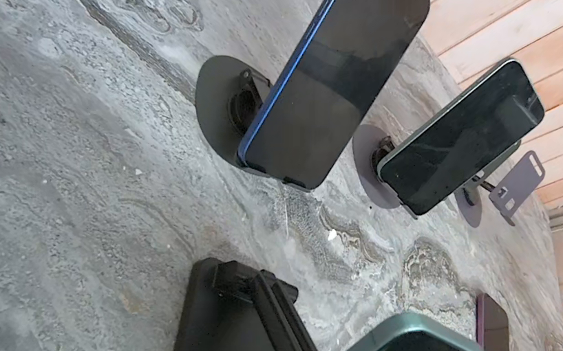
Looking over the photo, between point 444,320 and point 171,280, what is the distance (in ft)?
0.962

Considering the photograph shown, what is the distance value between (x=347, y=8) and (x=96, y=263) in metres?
0.179

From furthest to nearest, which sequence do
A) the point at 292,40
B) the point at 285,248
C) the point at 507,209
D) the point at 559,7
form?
the point at 559,7
the point at 507,209
the point at 292,40
the point at 285,248

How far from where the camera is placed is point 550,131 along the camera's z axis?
72.0 cm

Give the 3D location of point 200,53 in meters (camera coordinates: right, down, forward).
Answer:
(-0.050, -0.075, 0.331)

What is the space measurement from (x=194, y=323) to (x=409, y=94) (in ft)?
1.228

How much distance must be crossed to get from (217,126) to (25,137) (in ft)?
0.352

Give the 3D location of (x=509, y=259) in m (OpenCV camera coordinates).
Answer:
(0.324, 0.114, 0.603)

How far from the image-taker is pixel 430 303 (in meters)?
0.432

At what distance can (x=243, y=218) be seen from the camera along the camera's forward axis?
31.1cm

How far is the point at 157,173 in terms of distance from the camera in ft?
0.927

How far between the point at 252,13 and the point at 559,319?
2.181ft

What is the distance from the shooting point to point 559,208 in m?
0.839

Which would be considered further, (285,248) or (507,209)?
(507,209)

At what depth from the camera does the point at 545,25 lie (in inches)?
23.20

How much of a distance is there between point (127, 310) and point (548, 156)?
763 mm

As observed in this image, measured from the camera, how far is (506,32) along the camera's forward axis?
61.1cm

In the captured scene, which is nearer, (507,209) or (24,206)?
(24,206)

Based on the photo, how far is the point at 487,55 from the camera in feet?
2.117

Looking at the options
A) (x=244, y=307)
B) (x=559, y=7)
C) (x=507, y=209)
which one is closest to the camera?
(x=244, y=307)

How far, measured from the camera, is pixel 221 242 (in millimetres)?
295

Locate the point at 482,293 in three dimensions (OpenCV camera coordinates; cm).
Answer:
(23.4, 13.1, 50.1)
